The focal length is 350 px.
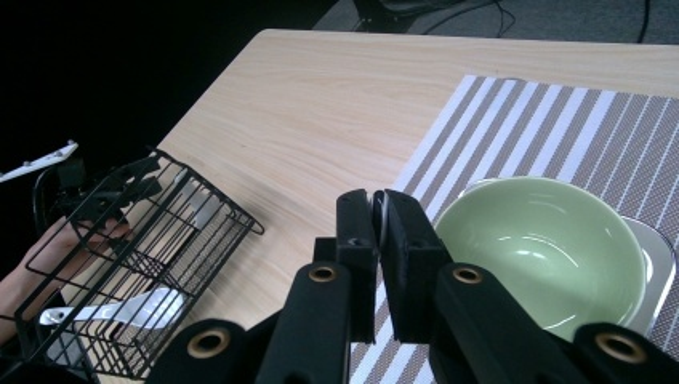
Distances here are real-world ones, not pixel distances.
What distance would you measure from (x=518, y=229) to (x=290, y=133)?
1.101 feet

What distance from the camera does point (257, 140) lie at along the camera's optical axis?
21.02 inches

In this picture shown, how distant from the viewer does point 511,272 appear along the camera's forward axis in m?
0.268

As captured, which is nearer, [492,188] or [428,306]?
[428,306]

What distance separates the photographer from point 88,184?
469 mm

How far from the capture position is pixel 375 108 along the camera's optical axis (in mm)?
457

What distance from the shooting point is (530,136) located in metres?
0.339

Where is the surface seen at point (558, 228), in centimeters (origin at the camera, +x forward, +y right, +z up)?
(25.0, 15.8, -2.6)

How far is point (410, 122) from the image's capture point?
1.370ft

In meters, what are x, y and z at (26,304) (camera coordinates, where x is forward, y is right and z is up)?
(0.328, -0.296, -0.107)

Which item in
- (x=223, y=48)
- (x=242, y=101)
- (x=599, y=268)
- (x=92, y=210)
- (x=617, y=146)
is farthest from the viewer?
(x=223, y=48)

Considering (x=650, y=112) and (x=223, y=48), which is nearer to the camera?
(x=650, y=112)

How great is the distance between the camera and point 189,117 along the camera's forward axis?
67.0 centimetres

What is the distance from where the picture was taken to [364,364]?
295 mm

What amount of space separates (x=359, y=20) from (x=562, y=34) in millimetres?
901

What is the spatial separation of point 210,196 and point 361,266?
0.349m

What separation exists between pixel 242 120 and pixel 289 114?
0.097 m
